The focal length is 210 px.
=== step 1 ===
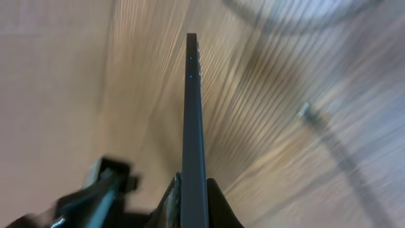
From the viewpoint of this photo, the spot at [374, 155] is 23 cm away.
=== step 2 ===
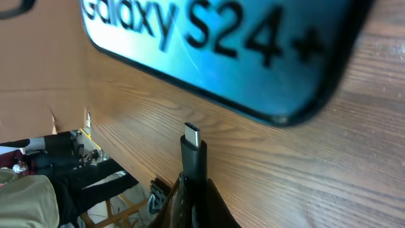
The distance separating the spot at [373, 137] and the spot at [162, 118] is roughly 36 cm.
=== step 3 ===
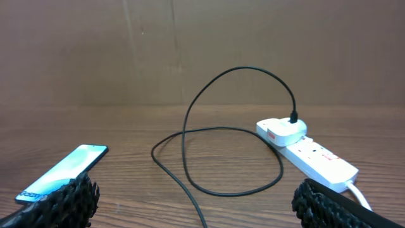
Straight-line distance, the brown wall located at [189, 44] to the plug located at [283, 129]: 35 cm.
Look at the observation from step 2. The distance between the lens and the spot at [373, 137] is 22 cm.
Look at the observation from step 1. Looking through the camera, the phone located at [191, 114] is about 9 cm away.
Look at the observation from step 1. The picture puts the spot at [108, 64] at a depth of 45 cm.
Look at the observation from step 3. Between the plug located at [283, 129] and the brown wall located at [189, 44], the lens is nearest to the plug.
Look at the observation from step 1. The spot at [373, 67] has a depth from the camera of 20 cm.
